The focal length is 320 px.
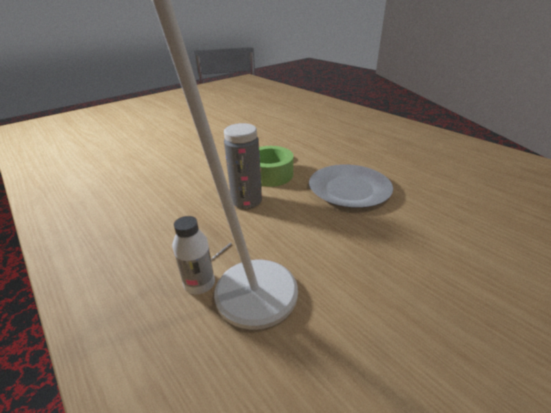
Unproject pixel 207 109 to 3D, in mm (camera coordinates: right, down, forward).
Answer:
(-238, -342, 1129)

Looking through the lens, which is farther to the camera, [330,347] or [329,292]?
[329,292]

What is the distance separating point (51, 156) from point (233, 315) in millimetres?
738

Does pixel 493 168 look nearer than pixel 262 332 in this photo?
No

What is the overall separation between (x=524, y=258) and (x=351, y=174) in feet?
1.118

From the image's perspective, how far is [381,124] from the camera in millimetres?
969

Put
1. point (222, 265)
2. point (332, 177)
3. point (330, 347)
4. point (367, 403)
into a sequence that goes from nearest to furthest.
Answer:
point (367, 403)
point (330, 347)
point (222, 265)
point (332, 177)

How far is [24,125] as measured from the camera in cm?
103.7

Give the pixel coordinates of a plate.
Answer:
(350, 185)

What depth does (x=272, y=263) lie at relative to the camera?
47.9 cm

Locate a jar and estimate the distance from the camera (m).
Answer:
(243, 164), 0.565 m

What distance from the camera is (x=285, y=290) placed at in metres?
0.437

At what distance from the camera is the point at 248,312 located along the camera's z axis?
1.340ft

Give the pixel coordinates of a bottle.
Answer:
(193,256)

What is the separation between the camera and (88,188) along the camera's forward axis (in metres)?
0.703

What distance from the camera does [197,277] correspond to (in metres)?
0.439

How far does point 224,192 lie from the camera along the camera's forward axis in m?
0.323

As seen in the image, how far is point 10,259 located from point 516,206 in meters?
2.282

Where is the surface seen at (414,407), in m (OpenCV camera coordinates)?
(0.143, 0.207, 0.330)

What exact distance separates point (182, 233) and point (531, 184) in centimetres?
71.0
